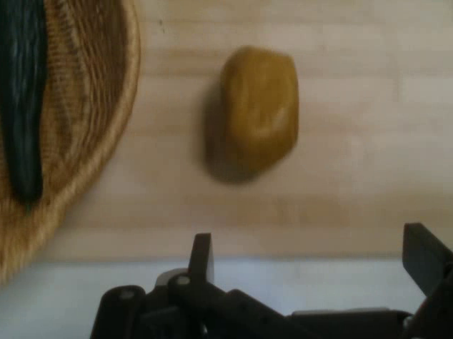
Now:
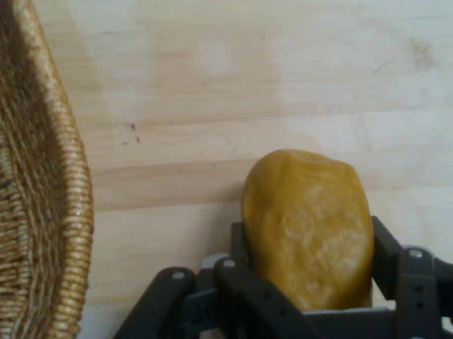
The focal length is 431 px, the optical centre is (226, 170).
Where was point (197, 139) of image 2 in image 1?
[204, 34]
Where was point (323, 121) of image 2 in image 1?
[293, 28]
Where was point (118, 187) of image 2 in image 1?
[149, 61]
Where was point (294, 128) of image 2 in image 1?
[273, 31]
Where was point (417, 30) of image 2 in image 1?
out of view
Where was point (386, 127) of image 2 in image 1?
[337, 35]
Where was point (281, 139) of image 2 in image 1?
[262, 38]
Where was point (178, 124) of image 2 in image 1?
[192, 23]
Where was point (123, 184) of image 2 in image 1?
[152, 60]
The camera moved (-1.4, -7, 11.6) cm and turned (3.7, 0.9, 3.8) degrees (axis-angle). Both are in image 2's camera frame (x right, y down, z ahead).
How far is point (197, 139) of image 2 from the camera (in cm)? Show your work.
Same point in image 1: (204, 34)
Lens distortion: small
Corrected for the turn = (204, 34) rotated by (-3.7, -0.9, -3.8) degrees = (190, 66)
Parallax in y = 66 - 139 = -73 px
Pixels from centre = 66 - 170 = -104 px
Depth = (focal length * move down - pixels from centre * move ahead) / parallax = (431 * (-7) - (-104) * 11.6) / (-73) = (-3017 - (-1206.4)) / (-73) = -1810.6 / (-73) = 24.8 cm
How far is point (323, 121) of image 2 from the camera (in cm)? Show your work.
Same point in image 1: (293, 28)
Lens distortion: small
Corrected for the turn = (293, 28) rotated by (-3.7, -0.9, -3.8) degrees = (276, 55)
Parallax in y = 55 - 121 = -66 px
Pixels from centre = 55 - 170 = -115 px
Depth = (focal length * move down - pixels from centre * move ahead) / parallax = (431 * (-7) - (-115) * 11.6) / (-66) = (-3017 - (-1334)) / (-66) = -1683 / (-66) = 25.5 cm
